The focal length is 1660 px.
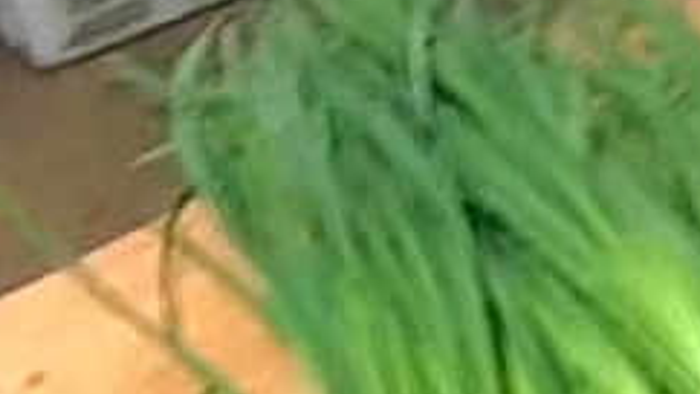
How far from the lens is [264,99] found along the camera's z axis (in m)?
0.779

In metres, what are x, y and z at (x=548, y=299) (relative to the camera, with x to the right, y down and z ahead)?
(0.072, 0.037, 0.597)

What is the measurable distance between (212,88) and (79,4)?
122.1 cm

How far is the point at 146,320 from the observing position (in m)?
0.675

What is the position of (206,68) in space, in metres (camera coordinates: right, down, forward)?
(-0.072, -0.065, 0.846)

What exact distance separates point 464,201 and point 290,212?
0.101 m

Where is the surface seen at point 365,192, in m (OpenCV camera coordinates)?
(0.007, -0.002, 0.688)

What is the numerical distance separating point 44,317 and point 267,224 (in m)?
0.101

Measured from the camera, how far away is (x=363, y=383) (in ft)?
1.980

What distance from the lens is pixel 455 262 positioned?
627 mm

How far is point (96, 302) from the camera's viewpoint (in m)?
0.697

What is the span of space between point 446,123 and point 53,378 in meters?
0.188

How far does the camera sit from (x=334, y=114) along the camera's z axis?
0.735 metres

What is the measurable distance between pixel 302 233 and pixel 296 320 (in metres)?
0.065

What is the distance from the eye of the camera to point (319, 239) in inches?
27.20

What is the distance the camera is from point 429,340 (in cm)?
60.7

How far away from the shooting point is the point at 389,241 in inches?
25.86
